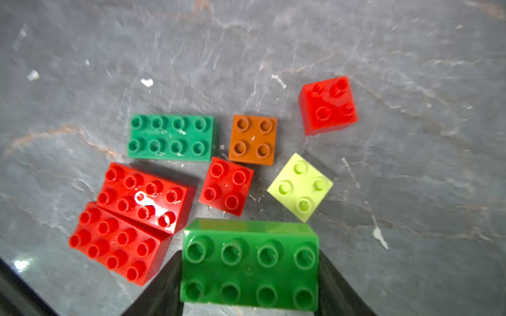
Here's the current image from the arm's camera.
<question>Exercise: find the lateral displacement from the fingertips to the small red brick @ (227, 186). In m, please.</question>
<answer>left 0.016 m</answer>
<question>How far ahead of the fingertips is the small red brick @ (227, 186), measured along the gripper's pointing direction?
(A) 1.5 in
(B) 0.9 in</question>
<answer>(A)</answer>
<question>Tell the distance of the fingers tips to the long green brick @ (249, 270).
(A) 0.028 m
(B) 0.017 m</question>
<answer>(B)</answer>
